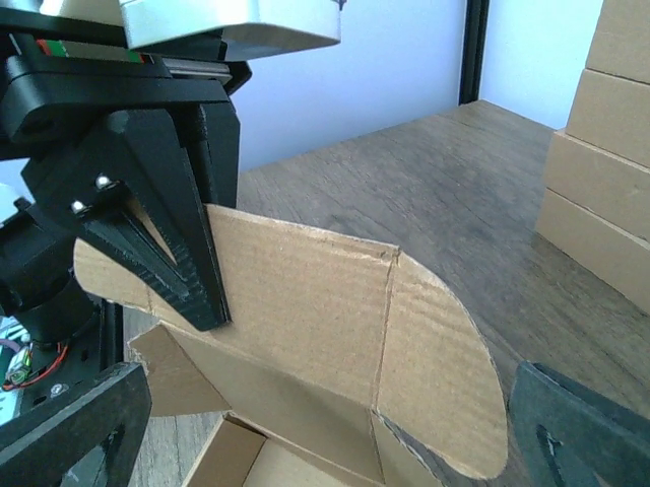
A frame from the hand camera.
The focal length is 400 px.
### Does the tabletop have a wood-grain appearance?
Yes, it does.

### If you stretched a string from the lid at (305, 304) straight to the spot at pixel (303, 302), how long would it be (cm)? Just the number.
0.1

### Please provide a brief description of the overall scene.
A black robotic gripper is holding a flap of an open brown cardboard box above a wood-grain surface. More cardboard boxes are stacked at the right, and dark gripper fingers are visible in the lower corners. A pale wall or partition stands in the background.

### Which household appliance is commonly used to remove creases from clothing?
An iron.

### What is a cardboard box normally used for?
It is normally used for packing, storing or shipping goods.

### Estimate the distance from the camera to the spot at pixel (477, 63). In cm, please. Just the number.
79.5

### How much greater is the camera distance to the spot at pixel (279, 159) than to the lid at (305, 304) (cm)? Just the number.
56.9

